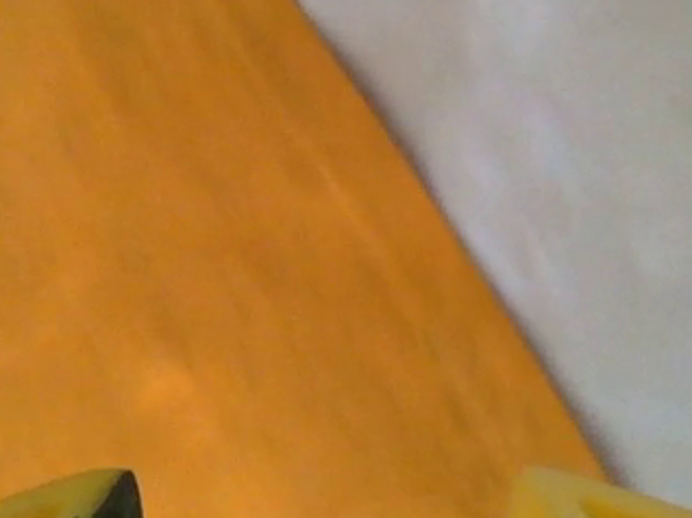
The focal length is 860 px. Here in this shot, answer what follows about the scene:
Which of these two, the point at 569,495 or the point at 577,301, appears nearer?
the point at 569,495

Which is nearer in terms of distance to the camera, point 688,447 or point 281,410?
point 688,447

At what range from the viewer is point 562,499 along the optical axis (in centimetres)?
8.4

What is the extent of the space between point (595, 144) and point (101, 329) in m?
0.140

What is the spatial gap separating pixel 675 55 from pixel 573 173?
3.5 centimetres

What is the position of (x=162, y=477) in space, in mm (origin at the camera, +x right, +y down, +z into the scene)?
(-51, 60, 241)

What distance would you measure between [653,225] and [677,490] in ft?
0.216

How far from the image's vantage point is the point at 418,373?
22.5 centimetres

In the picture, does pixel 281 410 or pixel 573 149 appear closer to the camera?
pixel 573 149

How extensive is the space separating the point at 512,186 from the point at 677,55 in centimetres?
4.8

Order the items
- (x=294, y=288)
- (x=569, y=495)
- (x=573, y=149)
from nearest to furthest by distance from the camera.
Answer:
1. (x=569, y=495)
2. (x=573, y=149)
3. (x=294, y=288)

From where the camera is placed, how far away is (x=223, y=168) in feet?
0.749

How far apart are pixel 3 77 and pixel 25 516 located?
18.4 cm

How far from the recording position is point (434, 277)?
0.221 m

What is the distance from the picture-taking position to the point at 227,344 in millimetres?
232

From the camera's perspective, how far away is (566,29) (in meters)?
0.200

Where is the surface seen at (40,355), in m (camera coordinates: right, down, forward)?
(-0.088, 0.028, 0.245)

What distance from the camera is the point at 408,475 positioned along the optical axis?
0.228m

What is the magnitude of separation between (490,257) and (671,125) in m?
0.053

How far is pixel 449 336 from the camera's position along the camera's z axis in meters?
0.223

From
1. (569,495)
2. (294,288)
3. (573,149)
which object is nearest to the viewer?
(569,495)

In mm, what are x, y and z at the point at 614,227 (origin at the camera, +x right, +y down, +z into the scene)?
(64, -8, 207)

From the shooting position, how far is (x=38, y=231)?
0.789ft
